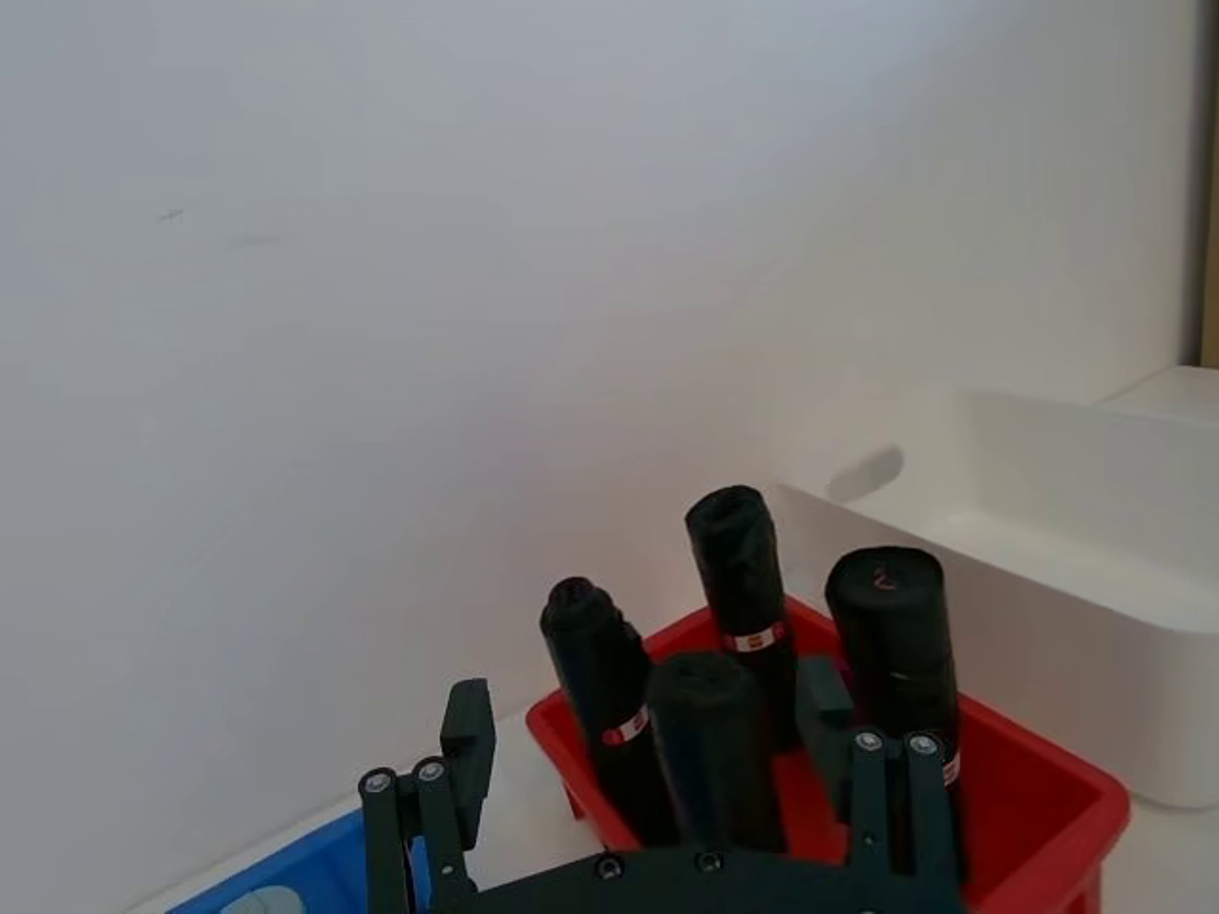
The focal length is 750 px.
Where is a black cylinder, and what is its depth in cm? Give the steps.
Location: (705, 699)
Edge pixels: (662, 764), (769, 746)
Size in pixels = √((769 - 662)² + (764 - 746)²) = 109 px
Actual size ≈ 3.9 cm
Distance = focal length · actual size / size in pixels = 750 · 3.9 / 109 = 26.8 cm
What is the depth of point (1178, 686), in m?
0.310
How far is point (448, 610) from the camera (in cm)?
49.7
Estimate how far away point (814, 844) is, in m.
0.380
